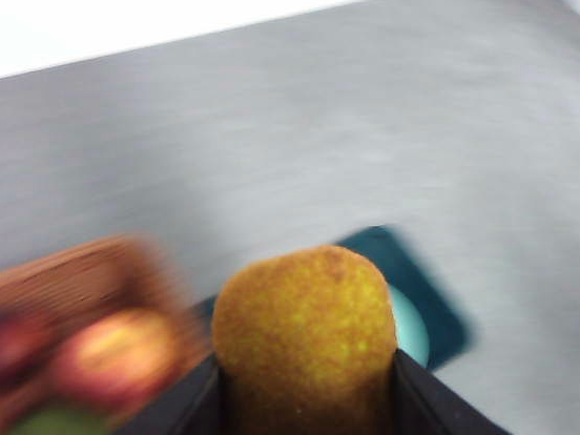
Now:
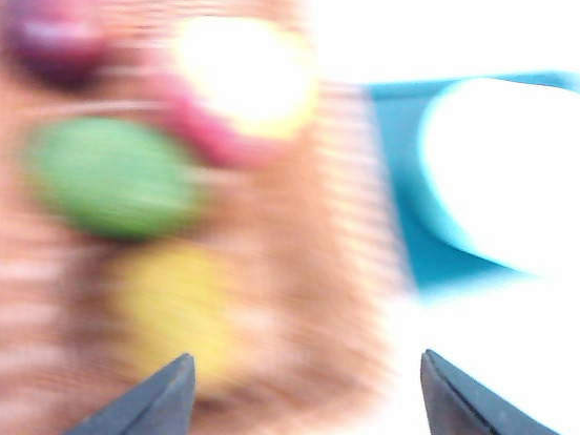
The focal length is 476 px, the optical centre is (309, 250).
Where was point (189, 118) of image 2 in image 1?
[90, 394]
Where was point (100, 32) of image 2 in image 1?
[21, 354]
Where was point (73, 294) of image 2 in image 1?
out of view
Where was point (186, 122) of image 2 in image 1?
[89, 396]
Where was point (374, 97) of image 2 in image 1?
hidden
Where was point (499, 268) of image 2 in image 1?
hidden
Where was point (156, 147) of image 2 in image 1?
[71, 422]
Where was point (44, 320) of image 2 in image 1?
out of view
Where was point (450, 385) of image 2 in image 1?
on the gripper
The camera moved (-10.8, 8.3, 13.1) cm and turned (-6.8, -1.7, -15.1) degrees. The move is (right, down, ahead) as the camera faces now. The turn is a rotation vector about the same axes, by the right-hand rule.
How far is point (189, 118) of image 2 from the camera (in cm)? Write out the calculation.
In image 1: (90, 394)
Lens distortion: small
Corrected for the turn = (90, 394) rotated by (6.8, 1.7, 15.1) degrees = (90, 276)
Disparity in y = 276 - 118 = 158 px
Pixels from centre = 276 - 250 = 26 px
Depth = (focal length * move down - pixels from centre * move ahead) / disparity = (476 * 8.3 - 26 * 13.1) / 158 = (3950.8 - 340.6) / 158 = 3610.2 / 158 = 22.8 cm
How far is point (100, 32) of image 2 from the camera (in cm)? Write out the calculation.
In image 1: (21, 354)
Lens distortion: small
Corrected for the turn = (21, 354) rotated by (6.8, 1.7, 15.1) degrees = (33, 221)
Disparity in y = 221 - 32 = 189 px
Pixels from centre = 221 - 250 = -29 px
Depth = (focal length * move down - pixels from centre * move ahead) / disparity = (476 * 8.3 - (-29) * 13.1) / 189 = (3950.8 - (-379.9)) / 189 = 4330.7 / 189 = 22.9 cm
